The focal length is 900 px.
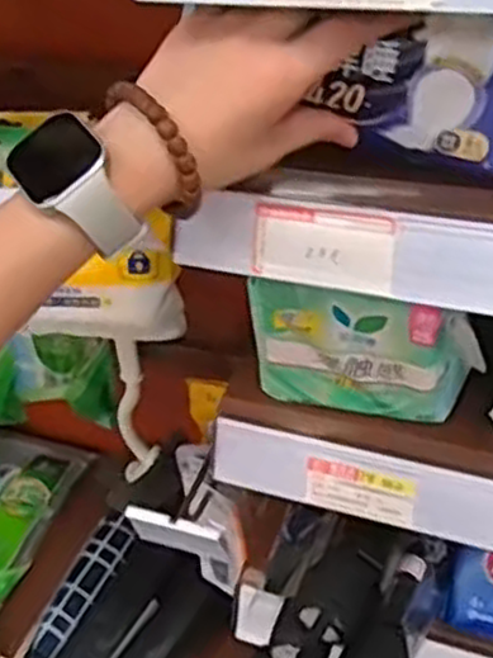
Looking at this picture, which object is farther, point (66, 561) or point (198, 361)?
point (66, 561)

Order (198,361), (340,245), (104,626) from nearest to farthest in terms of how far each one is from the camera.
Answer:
1. (340,245)
2. (198,361)
3. (104,626)

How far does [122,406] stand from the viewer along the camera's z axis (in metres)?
0.834

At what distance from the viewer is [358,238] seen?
0.438 metres

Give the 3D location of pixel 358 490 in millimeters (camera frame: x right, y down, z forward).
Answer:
(65, 93, 564)

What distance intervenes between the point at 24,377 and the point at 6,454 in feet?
1.297

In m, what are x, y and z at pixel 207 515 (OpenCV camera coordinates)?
(-0.035, 0.155, 0.798)

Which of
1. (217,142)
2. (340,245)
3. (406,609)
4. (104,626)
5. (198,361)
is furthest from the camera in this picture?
(104,626)

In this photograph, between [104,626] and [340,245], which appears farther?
[104,626]

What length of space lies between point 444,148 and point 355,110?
0.147 feet

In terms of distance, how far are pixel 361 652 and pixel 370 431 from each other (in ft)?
0.487

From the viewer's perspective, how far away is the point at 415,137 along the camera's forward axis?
0.423 m

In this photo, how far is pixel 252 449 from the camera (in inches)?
23.37

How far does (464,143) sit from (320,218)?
7.6 cm

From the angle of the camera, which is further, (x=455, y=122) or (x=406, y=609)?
(x=406, y=609)

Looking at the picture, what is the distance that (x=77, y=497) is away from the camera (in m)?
1.128

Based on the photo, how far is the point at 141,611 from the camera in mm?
1000

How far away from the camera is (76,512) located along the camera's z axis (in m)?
1.107

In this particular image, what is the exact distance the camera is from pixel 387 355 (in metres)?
0.534

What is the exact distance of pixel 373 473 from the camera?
0.562 m

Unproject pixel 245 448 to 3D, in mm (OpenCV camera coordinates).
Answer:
(-2, 74, 594)

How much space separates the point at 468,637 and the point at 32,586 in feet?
1.873
